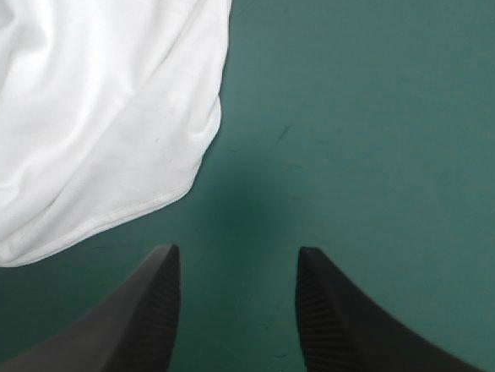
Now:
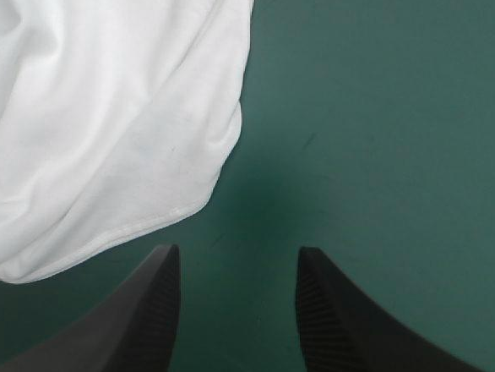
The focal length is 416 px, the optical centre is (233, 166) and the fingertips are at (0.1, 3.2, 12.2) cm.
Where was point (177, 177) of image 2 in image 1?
[161, 166]
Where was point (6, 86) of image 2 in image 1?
out of view
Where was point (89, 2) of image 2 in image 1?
[78, 2]
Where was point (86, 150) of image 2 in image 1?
[74, 139]
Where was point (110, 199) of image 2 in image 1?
[97, 187]
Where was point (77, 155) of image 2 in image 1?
[65, 144]
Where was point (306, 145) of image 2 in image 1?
[280, 137]
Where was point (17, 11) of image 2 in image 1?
[10, 9]
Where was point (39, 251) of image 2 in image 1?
[28, 235]
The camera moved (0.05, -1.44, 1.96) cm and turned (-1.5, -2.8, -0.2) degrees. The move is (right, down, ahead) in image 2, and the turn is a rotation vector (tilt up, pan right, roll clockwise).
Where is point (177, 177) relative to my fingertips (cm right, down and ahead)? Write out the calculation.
Same point in image 1: (161, 166)
Lens distortion: small
With the camera's turn undone = (161, 166) rotated by (1.5, 2.8, 0.2) degrees = (182, 155)
Shift in y = 155 - 177 = -22 px
Pixels from centre = 155 - 166 = -11 px
Depth = (focal length * move down - pixels from centre * move ahead) / shift = (416 * (-1.44) - (-11) * 1.96) / (-22) = (-599.04 - (-21.56)) / (-22) = -577.48 / (-22) = 26.2 cm
Right of the camera = (x - centre x) * depth / focal length = (177 - 233) * 26.2 / 416 = -3.5 cm
Down from the camera = (y - centre y) * depth / focal length = (177 - 166) * 26.2 / 416 = 0.7 cm
From the fingertips = (right, down, depth) - fingertips = (-3.5, 0.7, 26.2) - (0.1, 3.2, 12.2) = (-3.6, -2.5, 14.0) cm
Would closing now pinch that exact spot? no
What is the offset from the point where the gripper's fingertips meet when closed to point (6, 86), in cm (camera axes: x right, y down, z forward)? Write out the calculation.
Same point in image 1: out of view, so can't triangulate
Depth by eye ~ 23.6 cm
Right of the camera ~ -12.7 cm
Down from the camera ~ -4.5 cm
From the fingertips = (right, down, depth) - fingertips = (-12.7, -4.5, 23.6) - (0.1, 3.2, 12.2) = (-12.8, -7.7, 11.4) cm
Would closing now pinch that exact spot? no
